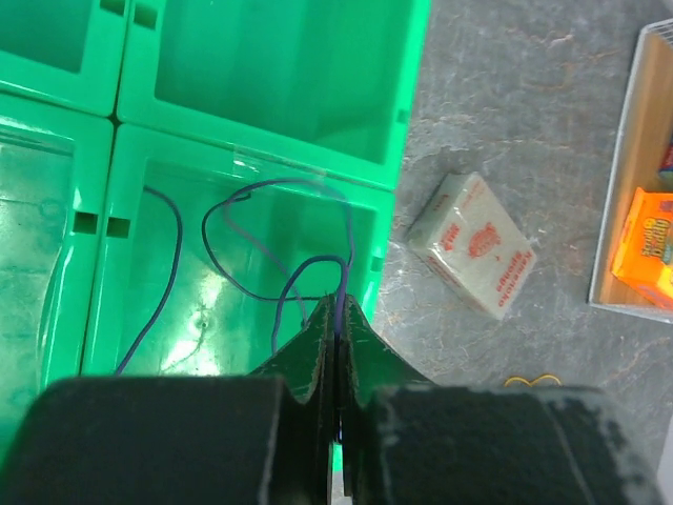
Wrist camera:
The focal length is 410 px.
Do you know how wide the small tan box @ (464, 236) is?
[1] 2.8 in
[2] 2.0 in

1

Tell me the distance from the viewpoint to the green plastic bin @ (302, 81).
[1] 2.9 in
[2] 17.4 in
[3] 9.6 in
[4] 5.3 in

3

Estimate the true distance between the green tray @ (40, 241) and the small tan box @ (464, 236).
[1] 2.3 in
[2] 10.0 in
[3] 20.8 in
[4] 4.8 in

2

